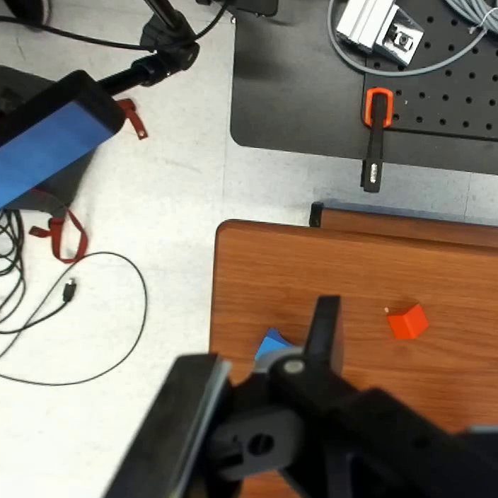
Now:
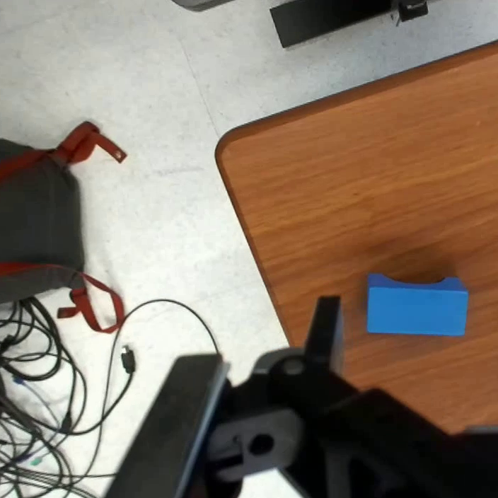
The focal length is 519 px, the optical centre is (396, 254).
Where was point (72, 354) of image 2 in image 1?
[25, 266]
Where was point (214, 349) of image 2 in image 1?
[143, 311]
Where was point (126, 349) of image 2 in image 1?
[72, 281]
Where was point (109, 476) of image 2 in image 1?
[6, 379]
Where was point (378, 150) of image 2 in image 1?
[304, 266]
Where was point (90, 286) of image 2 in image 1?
[68, 220]
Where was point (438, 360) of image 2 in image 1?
hidden
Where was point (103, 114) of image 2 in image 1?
[144, 99]
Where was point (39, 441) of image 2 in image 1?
out of view
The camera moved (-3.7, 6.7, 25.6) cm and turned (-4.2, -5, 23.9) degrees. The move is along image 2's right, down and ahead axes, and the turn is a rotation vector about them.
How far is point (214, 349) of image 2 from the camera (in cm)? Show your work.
Match in image 1: (143, 311)
Lens distortion: small
Without the rotation = (143, 311) rotated by (4.2, 5, -23.9) degrees = (233, 356)
Shift in x = 233 − 214 = 19 px
Pixels from centre = 233 − 396 = -163 px
Depth = (focal length × move right − pixels from centre × move ahead) ÷ shift = (519 × (-3.7) − (-163) × 25.6) ÷ 19 = (-1920.3 − (-4172.8)) ÷ 19 = 2252.5 ÷ 19 = 118.6 cm
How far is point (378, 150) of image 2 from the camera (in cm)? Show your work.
Match in image 1: (304, 266)
Lens distortion: small
Without the rotation = (304, 266) rotated by (4.2, 5, -23.9) degrees = (354, 256)
Shift in y = 256 − 150 = 106 px
Pixels from centre = 256 − 254 = 2 px
Depth = (focal length × move down − pixels from centre × move ahead) ÷ shift = (519 × 6.7 − 2 × 25.6) ÷ 106 = (3477.3 − 51.2) ÷ 106 = 3426.1 ÷ 106 = 32.3 cm
